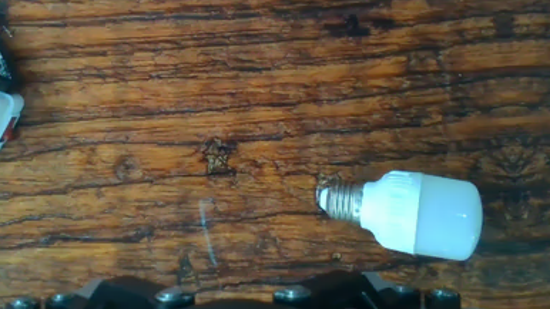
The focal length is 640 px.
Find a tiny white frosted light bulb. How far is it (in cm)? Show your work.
Location: (418, 210)
Edge pixels: (318, 195), (481, 225)
Span in pixels = sqrt((481 - 318)^2 + (225 - 195)^2) = 166 px
True span ≈ 10.1 cm
Depth = focal length * true span / span in pixels = 640 * 10.1 / 166 = 38.9 cm
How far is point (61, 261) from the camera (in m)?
0.423
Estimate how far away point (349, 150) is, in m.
0.427
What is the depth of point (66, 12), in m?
0.424
